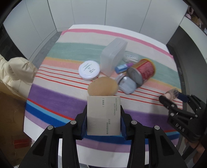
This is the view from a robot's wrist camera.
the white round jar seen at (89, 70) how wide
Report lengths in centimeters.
It's about 5.6 centimeters across.
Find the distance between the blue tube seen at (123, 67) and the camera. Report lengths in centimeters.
Roughly 20.0 centimeters from the viewpoint.
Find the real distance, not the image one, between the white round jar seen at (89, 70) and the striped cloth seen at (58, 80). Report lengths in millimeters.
~95 millimeters
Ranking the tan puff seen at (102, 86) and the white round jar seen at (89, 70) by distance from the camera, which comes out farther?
the white round jar
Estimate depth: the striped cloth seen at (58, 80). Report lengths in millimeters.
Around 198 millimeters.
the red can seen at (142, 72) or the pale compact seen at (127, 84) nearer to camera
Closer: the red can
